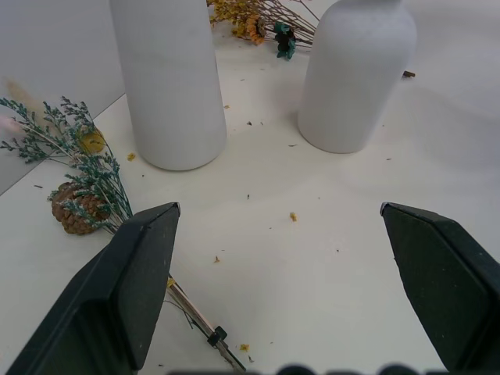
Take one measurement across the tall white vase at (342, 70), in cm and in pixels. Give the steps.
Actual size: about 7.0 cm
Edge pixels: (308, 63), (396, 82)
Size in the image = sqrt((396 - 308)^2 + (82 - 63)^2) = 90 px
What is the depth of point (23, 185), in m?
0.261
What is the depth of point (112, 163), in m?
0.257
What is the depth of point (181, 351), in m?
0.188
